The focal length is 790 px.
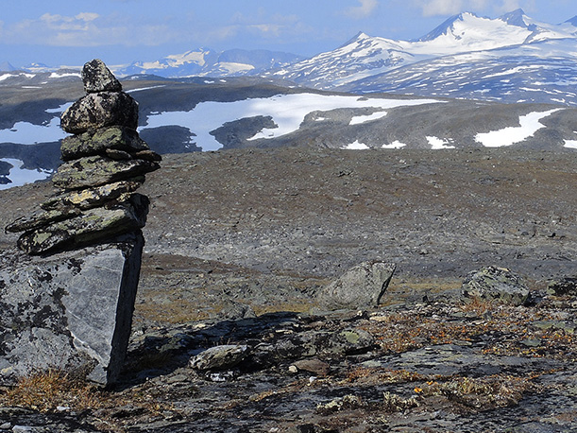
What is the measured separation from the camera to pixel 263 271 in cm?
3344

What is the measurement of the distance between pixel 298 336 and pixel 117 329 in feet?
13.4

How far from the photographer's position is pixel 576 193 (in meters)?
45.2

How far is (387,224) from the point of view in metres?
39.8

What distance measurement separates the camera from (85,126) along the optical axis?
49.3 feet

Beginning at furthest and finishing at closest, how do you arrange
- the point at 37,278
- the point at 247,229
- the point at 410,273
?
the point at 247,229, the point at 410,273, the point at 37,278

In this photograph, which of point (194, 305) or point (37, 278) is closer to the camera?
point (37, 278)

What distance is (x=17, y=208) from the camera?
45.6m

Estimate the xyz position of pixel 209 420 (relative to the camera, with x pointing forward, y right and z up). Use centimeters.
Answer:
(1148, -112, -290)

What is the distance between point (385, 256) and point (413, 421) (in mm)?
24465

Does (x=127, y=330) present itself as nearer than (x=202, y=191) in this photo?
Yes

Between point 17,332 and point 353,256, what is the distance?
74.6 ft

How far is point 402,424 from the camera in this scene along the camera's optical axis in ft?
34.8

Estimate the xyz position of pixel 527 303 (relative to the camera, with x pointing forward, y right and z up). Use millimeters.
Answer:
(19004, 5882, -2158)

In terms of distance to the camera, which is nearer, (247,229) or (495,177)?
(247,229)

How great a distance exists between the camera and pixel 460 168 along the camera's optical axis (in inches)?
1955

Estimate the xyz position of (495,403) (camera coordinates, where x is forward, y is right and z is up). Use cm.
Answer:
(1128, 301, -273)

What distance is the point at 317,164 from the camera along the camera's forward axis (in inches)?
1977

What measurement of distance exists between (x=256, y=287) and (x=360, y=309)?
7142 millimetres

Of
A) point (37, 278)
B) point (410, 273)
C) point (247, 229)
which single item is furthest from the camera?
point (247, 229)

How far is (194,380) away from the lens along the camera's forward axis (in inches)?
547

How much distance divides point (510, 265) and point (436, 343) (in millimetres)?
18089

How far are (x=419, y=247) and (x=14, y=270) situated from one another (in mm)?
24809
